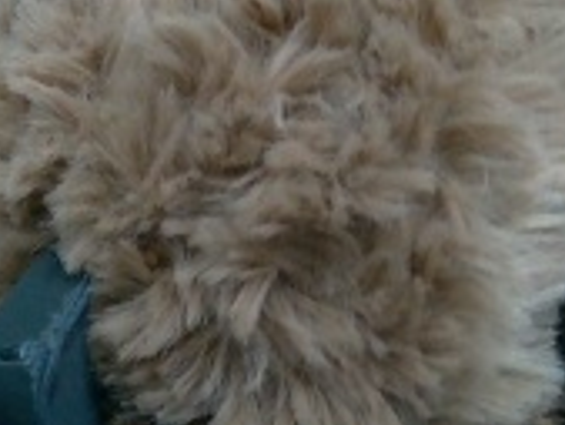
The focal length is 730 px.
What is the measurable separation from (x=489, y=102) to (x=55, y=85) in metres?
0.051

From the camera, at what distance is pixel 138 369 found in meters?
0.081

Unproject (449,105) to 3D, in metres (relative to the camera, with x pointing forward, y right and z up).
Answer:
(0.081, 0.018, 0.012)

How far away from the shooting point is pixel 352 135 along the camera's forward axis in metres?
0.080

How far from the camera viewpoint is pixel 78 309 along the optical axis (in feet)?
0.255

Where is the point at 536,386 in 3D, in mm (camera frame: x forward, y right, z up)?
(82, 29, -20)

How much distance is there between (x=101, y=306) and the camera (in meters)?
0.082

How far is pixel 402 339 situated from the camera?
0.079m

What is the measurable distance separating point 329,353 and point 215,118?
0.093 feet

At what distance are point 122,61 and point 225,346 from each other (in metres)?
0.035

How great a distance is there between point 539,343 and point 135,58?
5.7 centimetres

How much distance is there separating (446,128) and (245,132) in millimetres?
22

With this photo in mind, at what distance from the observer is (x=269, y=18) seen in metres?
0.083

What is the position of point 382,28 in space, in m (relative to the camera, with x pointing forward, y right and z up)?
(0.083, 0.011, 0.021)

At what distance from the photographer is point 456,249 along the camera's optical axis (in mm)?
79

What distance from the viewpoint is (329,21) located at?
83mm

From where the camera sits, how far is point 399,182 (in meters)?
0.078
